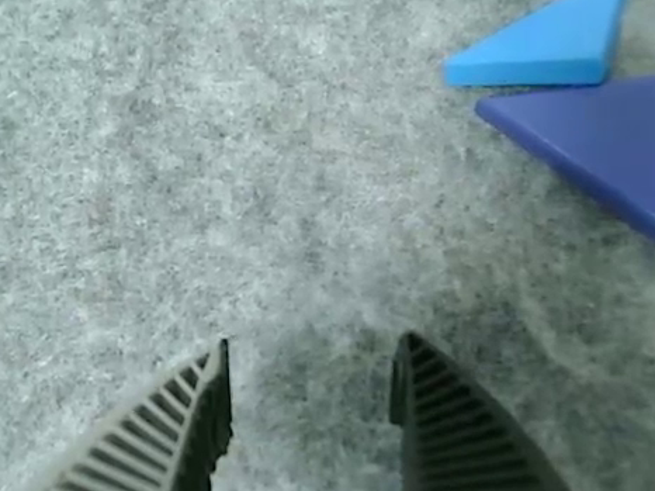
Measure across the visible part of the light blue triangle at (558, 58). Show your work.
Actual span ≈ 1.8 cm
Endpoints: (532, 12), (573, 85)
Apparent span = √((573 - 532)² + (85 - 12)²) = 84 px
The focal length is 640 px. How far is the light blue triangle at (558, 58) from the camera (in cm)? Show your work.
Distance = focal length · actual span / apparent span = 640 · 1.8 / 84 = 13.7 cm
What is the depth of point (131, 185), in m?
0.163
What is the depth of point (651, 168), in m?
0.134
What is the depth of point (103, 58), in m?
0.167
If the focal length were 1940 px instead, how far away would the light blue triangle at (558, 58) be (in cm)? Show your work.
Distance = focal length · actual span / apparent span = 1940 · 1.8 / 84 = 41.6 cm
